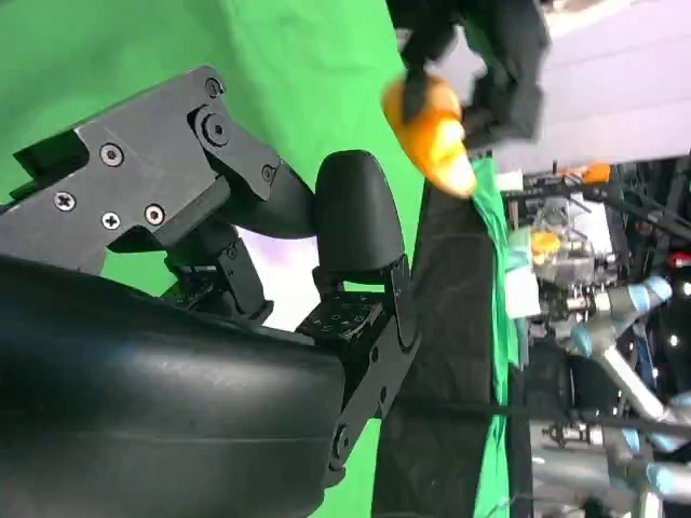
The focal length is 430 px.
straight-line distance pixel <49, 128> to the held roll located at <432, 130> (cm): 19.3
the held roll located at <432, 130> or pixel <5, 237> in front: pixel <5, 237>
pixel <510, 92> depth value (cm): 23.7
pixel <510, 92> distance from pixel <174, 65> (cm): 20.7
camera range to pixel <49, 128> (cm): 20.0
